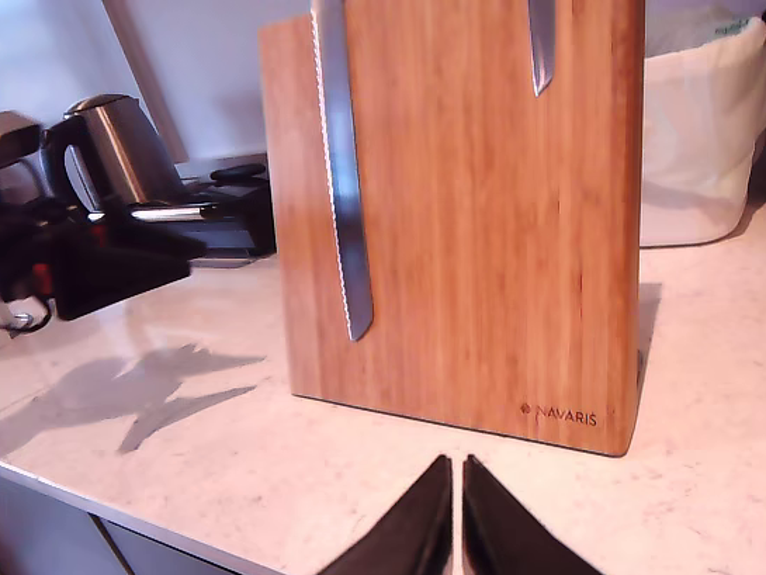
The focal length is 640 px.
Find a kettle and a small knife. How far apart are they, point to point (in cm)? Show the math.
Kettle: at (122, 162), depth ≈ 103.2 cm
Small knife: at (541, 34), depth ≈ 33.9 cm
Difference in the image plane ≈ 58.2 cm
Depth difference = 103.2 − 33.9 = 69.3 cm
Distance = √(difference in the image plane² + depth difference²) = √(58.2² + 69.3²) = 90.5 cm
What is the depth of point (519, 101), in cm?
35.3
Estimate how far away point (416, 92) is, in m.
0.390
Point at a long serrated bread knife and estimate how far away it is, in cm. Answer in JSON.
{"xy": [339, 115], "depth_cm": 42.7}
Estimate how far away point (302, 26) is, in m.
0.434
